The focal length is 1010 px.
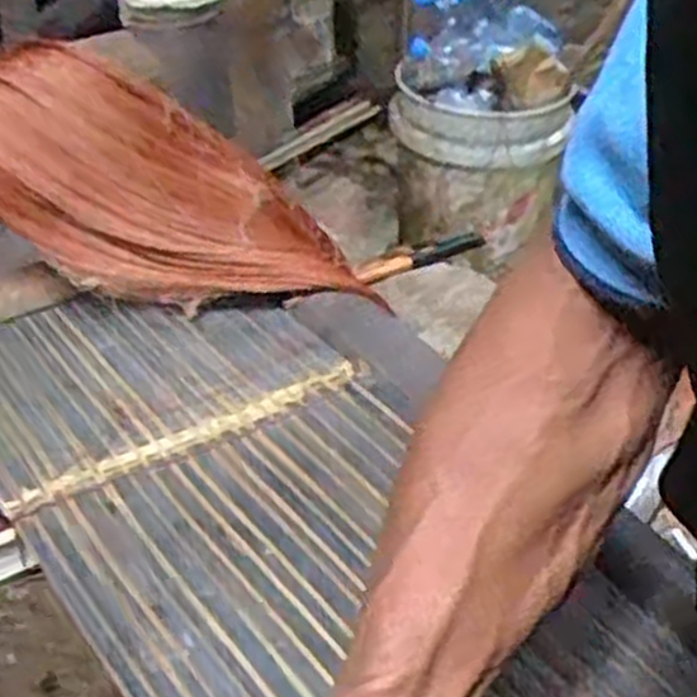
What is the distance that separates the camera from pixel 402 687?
31.8cm

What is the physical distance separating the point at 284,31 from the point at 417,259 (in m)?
0.375

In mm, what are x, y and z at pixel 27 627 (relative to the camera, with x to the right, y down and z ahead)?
(-298, 259, 926)

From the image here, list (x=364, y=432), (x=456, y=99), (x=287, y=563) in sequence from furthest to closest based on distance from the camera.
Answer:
(x=456, y=99), (x=364, y=432), (x=287, y=563)

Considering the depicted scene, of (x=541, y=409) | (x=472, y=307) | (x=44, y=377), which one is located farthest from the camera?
(x=472, y=307)

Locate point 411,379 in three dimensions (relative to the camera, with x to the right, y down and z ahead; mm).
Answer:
(42, 21, 667)

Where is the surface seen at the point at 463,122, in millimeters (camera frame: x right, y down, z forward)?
(181, -349, 1622)

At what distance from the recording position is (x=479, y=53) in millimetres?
1662

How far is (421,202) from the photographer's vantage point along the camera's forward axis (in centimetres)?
168.8

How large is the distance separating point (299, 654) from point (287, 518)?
0.354 feet

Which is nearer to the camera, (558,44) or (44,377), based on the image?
(44,377)

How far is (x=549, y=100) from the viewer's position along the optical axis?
1.630 metres

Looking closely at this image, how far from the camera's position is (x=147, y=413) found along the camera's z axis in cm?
64.5

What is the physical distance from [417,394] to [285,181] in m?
1.007

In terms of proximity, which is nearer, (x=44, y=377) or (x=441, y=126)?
(x=44, y=377)

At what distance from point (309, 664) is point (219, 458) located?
177mm

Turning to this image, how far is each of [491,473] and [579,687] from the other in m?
0.191

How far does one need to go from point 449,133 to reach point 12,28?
0.664m

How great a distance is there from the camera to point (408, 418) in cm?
64.2

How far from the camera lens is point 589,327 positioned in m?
0.349

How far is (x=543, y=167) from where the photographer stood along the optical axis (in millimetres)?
1692

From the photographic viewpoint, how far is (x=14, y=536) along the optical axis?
579mm

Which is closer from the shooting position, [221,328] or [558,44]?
[221,328]
